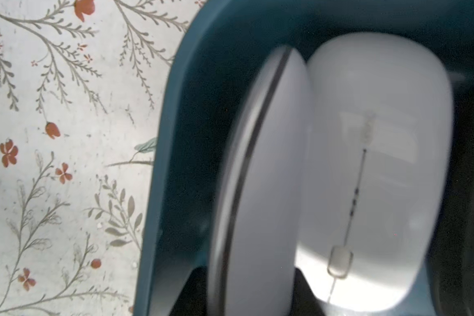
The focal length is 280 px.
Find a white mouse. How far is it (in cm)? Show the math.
Position in the image: (383, 96)
Opposite edges: (366, 311), (383, 34)
Apparent size = √((383 − 366)² + (311 − 34)²) = 278 px
Actual size ≈ 10.2 cm
Distance from the camera = focal length × actual size ÷ apparent size = 280 × 10.2 ÷ 278 = 10.3 cm
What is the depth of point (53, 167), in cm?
17.1
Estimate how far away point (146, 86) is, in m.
0.153
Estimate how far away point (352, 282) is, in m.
0.107
